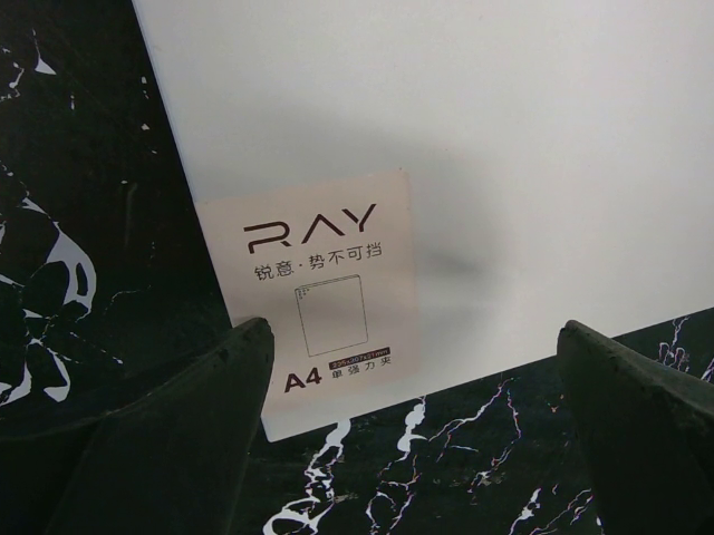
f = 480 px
Q: Would a move to the left bring the gripper in line with the printed label located at [309, 244]? (yes/no)
A: yes
Q: Could you estimate how far the printed label located at [309, 244] is from the camera? [inches] A rough figure will do.
A: approximately 6 inches
